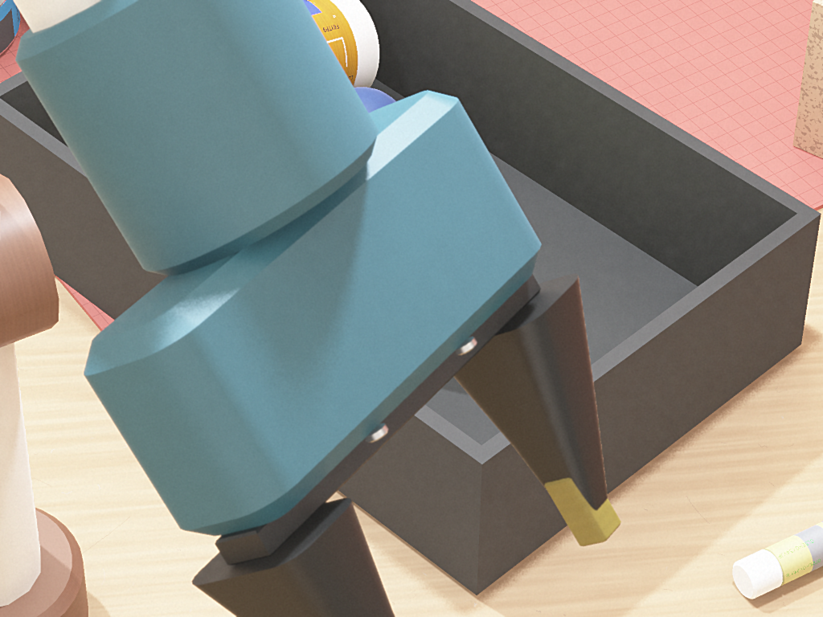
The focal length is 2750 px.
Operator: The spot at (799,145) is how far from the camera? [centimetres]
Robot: 126.8 centimetres
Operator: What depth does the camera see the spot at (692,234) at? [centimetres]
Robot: 118.2 centimetres
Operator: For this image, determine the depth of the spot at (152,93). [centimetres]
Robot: 52.3 centimetres
